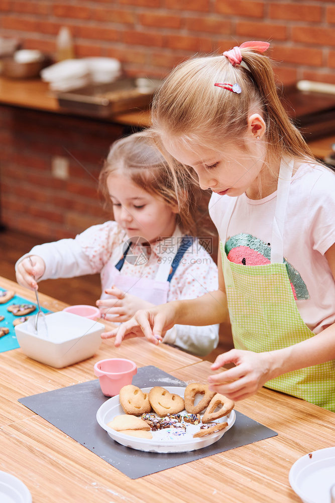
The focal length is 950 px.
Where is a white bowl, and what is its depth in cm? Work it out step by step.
Pixel: (61, 339)
Endpoints: (18, 342), (99, 336)
Apparent size = sqrt((99 - 18)**2 + (342 - 336)**2) = 81 px
True size ~ 13.9 cm
Depth = focal length * true size / apparent size = 950 * 13.9 / 81 = 163.0 cm
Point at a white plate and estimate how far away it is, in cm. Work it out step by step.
Pixel: (159, 435)
Endpoints: (96, 419), (220, 437)
Apparent size = sqrt((220 - 96)**2 + (437 - 419)**2) = 125 px
True size ~ 17.8 cm
Depth = focal length * true size / apparent size = 950 * 17.8 / 125 = 135.3 cm
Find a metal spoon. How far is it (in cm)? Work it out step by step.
Pixel: (38, 302)
Endpoints: (29, 256), (36, 331)
Apparent size = sqrt((36 - 29)**2 + (331 - 256)**2) = 75 px
True size ~ 13.4 cm
Depth = focal length * true size / apparent size = 950 * 13.4 / 75 = 169.7 cm
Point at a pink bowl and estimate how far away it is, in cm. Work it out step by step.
Pixel: (114, 374)
Endpoints: (100, 383), (135, 363)
Apparent size = sqrt((135 - 100)**2 + (383 - 363)**2) = 40 px
True size ~ 6.4 cm
Depth = focal length * true size / apparent size = 950 * 6.4 / 40 = 152.0 cm
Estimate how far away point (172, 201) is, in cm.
158.9
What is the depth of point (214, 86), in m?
1.435
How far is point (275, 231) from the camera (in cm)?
158.0
